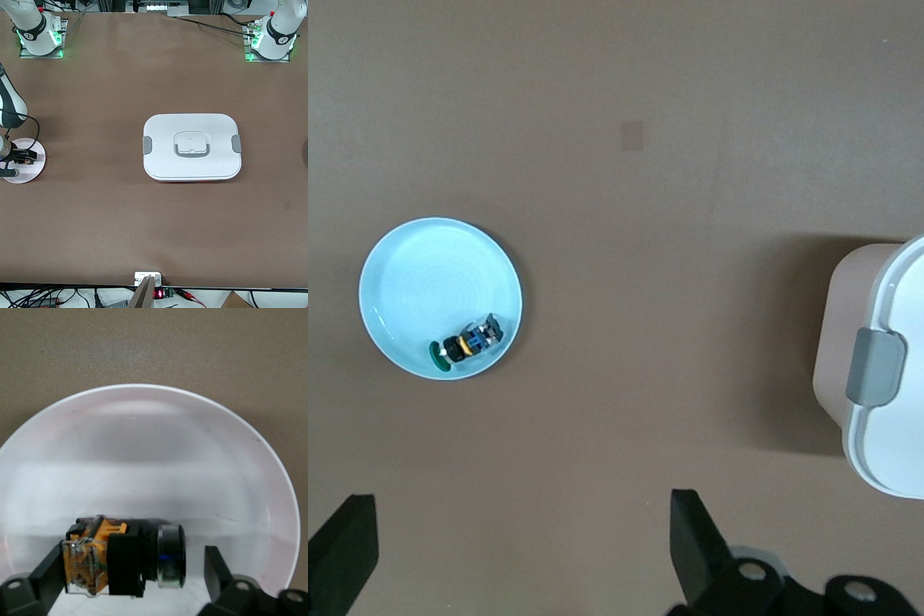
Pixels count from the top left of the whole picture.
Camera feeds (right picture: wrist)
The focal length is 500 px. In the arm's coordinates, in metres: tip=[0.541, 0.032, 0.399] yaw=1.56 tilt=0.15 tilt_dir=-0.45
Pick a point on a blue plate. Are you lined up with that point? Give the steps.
Blue plate: at (433, 289)
Going straight down, the gripper lands at: (572, 288)
Gap right in the image ≈ -0.159 m
Gap up in the image ≈ 0.000 m
Image right, in the arm's axes = (cos(yaw), sin(yaw)) = (cos(1.56), sin(1.56)) = (0.011, 1.000)
Image up, in the arm's axes = (-sin(yaw), cos(yaw)) = (-1.000, 0.011)
Move = gap right × image right + gap up × image up = -0.159 × (0.011, 1.000) + 0.000 × (-1.000, 0.011) = (-0.002, -0.159) m
New position = tip + move = (0.541, 0.032) + (-0.002, -0.159) = (0.539, -0.127) m
Length of the move = √((-0.002)² + (-0.159)²) = 0.159 m
Lined up (within 0.02 m)? 0.159 ≥ 0.02, so no
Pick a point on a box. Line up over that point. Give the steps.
Box: at (920, 372)
Going straight down, the gripper lands at: (572, 288)
Gap right in the image ≈ 0.290 m
Gap up in the image ≈ -0.045 m
Image right, in the arm's axes = (cos(yaw), sin(yaw)) = (cos(1.56), sin(1.56)) = (0.011, 1.000)
Image up, in the arm's axes = (-sin(yaw), cos(yaw)) = (-1.000, 0.011)
Move = gap right × image right + gap up × image up = 0.290 × (0.011, 1.000) + (-0.045) × (-1.000, 0.011) = (0.048, 0.290) m
New position = tip + move = (0.541, 0.032) + (0.048, 0.290) = (0.589, 0.322) m
Length of the move = √(0.048² + 0.290²) = 0.294 m
Lined up to begin with (within 0.02 m)? 0.294 ≥ 0.02, so no
